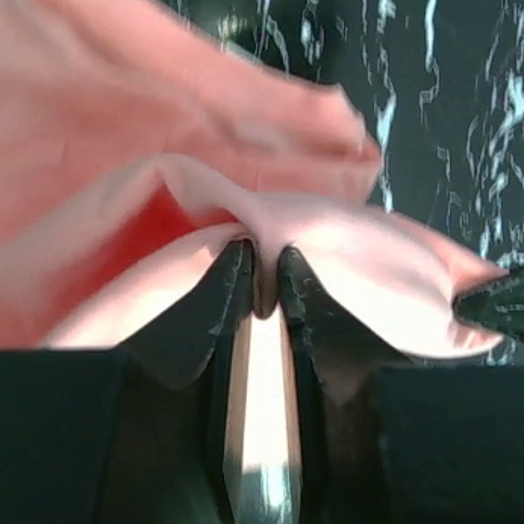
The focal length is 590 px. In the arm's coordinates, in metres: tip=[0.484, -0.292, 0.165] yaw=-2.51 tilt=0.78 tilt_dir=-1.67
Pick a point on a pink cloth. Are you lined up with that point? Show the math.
Pink cloth: pixel (108, 147)
Going straight down, the gripper lands at: (265, 253)
Offset right in the image ≈ 0.003 m
Offset up in the image ≈ -0.003 m
Image right, in the arm's axes = (cos(yaw), sin(yaw)) = (cos(-2.51), sin(-2.51)) = (-0.807, -0.590)
Image up, in the arm's axes = (-sin(yaw), cos(yaw)) = (0.590, -0.807)
Move = offset right * image right + offset up * image up = 0.003 * (-0.807, -0.590) + (-0.003) * (0.590, -0.807) = (-0.004, 0.001) m
Goal = tip + move = (0.484, -0.292) + (-0.004, 0.001) = (0.480, -0.291) m
Distance to move = sqrt((-0.004)^2 + 0.001^2) = 0.004 m
Lined up (within 0.02 m)? 0.004 < 0.02, so yes
